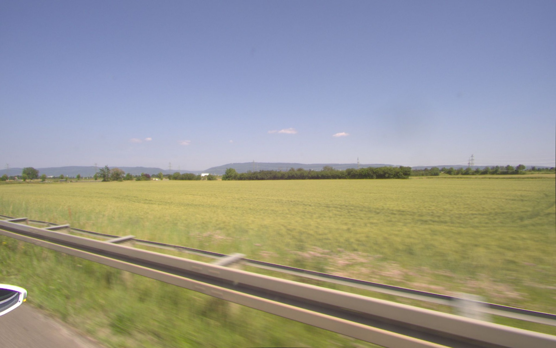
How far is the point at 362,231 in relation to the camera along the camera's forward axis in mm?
9941

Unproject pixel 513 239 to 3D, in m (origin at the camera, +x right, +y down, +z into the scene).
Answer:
(7.90, 1.95, 9.56)

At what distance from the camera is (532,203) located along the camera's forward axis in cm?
2559

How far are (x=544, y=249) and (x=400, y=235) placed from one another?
143 inches

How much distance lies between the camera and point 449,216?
1733 centimetres

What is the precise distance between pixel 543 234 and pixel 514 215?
821 centimetres

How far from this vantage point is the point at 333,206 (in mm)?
21872

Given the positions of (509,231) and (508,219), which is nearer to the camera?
(509,231)

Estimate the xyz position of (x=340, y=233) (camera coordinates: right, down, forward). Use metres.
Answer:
(2.13, 1.78, 9.74)

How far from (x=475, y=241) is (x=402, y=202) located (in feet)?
58.8

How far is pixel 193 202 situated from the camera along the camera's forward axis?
25983 millimetres

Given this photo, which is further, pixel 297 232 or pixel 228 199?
pixel 228 199

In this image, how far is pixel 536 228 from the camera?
13.7 metres

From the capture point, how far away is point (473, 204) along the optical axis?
77.6ft

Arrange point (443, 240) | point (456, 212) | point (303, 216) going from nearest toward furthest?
1. point (443, 240)
2. point (303, 216)
3. point (456, 212)

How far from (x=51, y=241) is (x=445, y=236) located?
439 inches

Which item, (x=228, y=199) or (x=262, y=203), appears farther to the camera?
(x=228, y=199)

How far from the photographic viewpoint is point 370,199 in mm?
28992

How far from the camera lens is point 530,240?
9.39 meters

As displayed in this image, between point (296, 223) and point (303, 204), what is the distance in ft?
38.9

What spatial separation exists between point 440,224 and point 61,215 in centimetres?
1537

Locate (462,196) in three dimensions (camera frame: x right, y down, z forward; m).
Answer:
(20.95, 1.89, 32.27)

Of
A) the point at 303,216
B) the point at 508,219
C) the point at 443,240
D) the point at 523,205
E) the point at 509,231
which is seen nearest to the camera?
the point at 443,240
